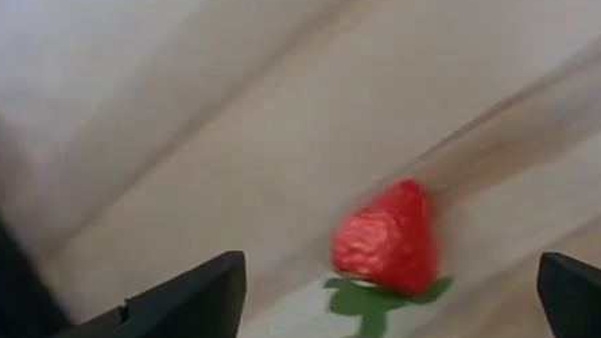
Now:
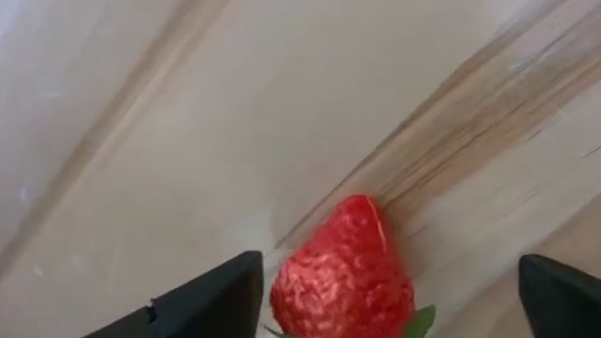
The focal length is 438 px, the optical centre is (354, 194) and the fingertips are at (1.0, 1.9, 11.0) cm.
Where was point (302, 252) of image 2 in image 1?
[362, 210]
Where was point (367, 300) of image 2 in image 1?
[405, 249]
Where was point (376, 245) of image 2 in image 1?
[418, 215]
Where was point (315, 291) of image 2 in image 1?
[369, 235]
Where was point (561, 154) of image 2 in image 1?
[569, 176]
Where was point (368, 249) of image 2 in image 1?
[412, 216]
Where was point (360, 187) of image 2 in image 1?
[412, 176]
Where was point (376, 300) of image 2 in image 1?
[412, 252]
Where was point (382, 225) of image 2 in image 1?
[425, 204]
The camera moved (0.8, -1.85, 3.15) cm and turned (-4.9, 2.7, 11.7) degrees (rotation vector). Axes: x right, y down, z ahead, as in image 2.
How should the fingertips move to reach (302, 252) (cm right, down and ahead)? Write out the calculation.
Same point in image 1: (362, 210)
Lens distortion: small
Without the rotation = (362, 210) rotated by (4.9, -2.7, -11.7) degrees = (341, 173)
Parallax in y = 173 - 252 = -79 px
Pixels from centre = 173 - 194 = -21 px
Depth = (focal length × move down - pixels from centre × move ahead) / parallax = (438 × (-1.85) - (-21) × 3.15) / (-79) = (-810.3 - (-66.15)) / (-79) = -744.15 / (-79) = 9.4 cm
Right of the camera = (x - centre x) × depth / focal length = (302 - 354) × 9.4 / 438 = -1.1 cm
Down from the camera = (y - centre y) × depth / focal length = (252 - 194) × 9.4 / 438 = 1.2 cm
Offset = (right, down, depth) - fingertips = (-1.1, 1.2, 9.4) - (1.0, 1.9, 11.0) = (-2.1, -0.7, -1.6) cm
Would closing now pinch that exact spot? maybe
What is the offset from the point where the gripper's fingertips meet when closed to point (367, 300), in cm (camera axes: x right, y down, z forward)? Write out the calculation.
Same point in image 1: (405, 249)
Lens distortion: small
Without the rotation = (405, 249) rotated by (4.9, -2.7, -11.7) degrees = (390, 202)
Parallax in y = 202 - 300 = -98 px
Pixels from centre = 202 - 194 = 8 px
Depth = (focal length × move down - pixels from centre × move ahead) / parallax = (438 × (-1.85) - 8 × 3.15) / (-98) = (-810.3 - 25.2) / (-98) = -835.5 / (-98) = 8.5 cm
Right of the camera = (x - centre x) × depth / focal length = (367 - 354) × 8.5 / 438 = 0.3 cm
Down from the camera = (y - centre y) × depth / focal length = (300 - 194) × 8.5 / 438 = 2.1 cm
Offset = (right, down, depth) - fingertips = (0.3, 2.1, 8.5) - (1.0, 1.9, 11.0) = (-0.7, 0.2, -2.5) cm
Would closing now pinch that exact spot? yes
